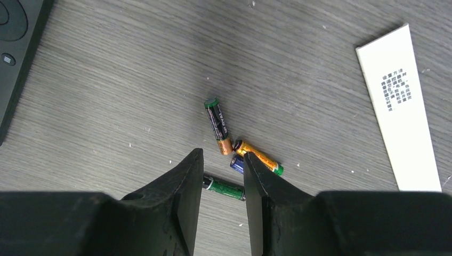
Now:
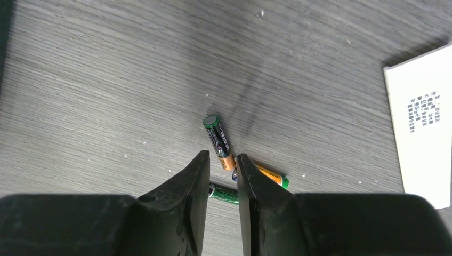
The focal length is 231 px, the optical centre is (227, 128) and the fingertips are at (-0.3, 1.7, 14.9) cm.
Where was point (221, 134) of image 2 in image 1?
[220, 115]
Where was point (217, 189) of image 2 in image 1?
[215, 181]
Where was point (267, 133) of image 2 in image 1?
[262, 117]
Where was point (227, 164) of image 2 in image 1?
[225, 148]
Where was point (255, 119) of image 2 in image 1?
[250, 102]
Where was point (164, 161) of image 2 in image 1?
[165, 151]
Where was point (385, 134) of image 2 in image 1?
[367, 116]
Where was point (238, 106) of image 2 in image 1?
[235, 89]
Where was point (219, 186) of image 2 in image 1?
[217, 179]
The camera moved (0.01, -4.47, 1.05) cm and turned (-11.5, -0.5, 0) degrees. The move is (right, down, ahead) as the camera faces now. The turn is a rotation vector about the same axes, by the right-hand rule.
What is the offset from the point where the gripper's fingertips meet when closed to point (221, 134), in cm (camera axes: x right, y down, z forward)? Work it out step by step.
Match in image 1: (220, 115)
Lens distortion: small
Without the rotation = (220, 115) rotated by (11.5, 0.5, 0) degrees = (222, 67)
Disparity in y = 67 - 134 = -67 px
Pixels from centre = 67 - 128 = -61 px
Depth = (focal length × move down - pixels from centre × move ahead) / disparity = (231 × (-4.47) - (-61) × 1.05) / (-67) = (-1032.57 - (-64.05)) / (-67) = -968.52 / (-67) = 14.5 cm
Right of the camera = (x - centre x) × depth / focal length = (221 - 227) × 14.5 / 231 = -0.4 cm
Down from the camera = (y - centre y) × depth / focal length = (134 - 128) × 14.5 / 231 = 0.4 cm
Offset = (right, down, depth) - fingertips = (-0.4, 0.4, 14.5) - (-0.3, 1.7, 14.9) = (-0.1, -1.3, -0.4) cm
Between the fingers? maybe
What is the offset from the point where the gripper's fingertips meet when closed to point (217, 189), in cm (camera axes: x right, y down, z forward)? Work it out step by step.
Match in image 1: (215, 181)
Lens distortion: small
Without the rotation = (215, 181) rotated by (11.5, 0.5, 0) degrees = (217, 134)
Disparity in y = 134 - 189 = -55 px
Pixels from centre = 134 - 128 = 6 px
Depth = (focal length × move down - pixels from centre × move ahead) / disparity = (231 × (-4.47) - 6 × 1.05) / (-55) = (-1032.57 - 6.3) / (-55) = -1038.87 / (-55) = 18.9 cm
Right of the camera = (x - centre x) × depth / focal length = (217 - 227) × 18.9 / 231 = -0.8 cm
Down from the camera = (y - centre y) × depth / focal length = (189 - 128) × 18.9 / 231 = 5.0 cm
Offset = (right, down, depth) - fingertips = (-0.8, 5.0, 18.9) - (-0.3, 1.7, 14.9) = (-0.5, 3.3, 4.0) cm
Between the fingers? no
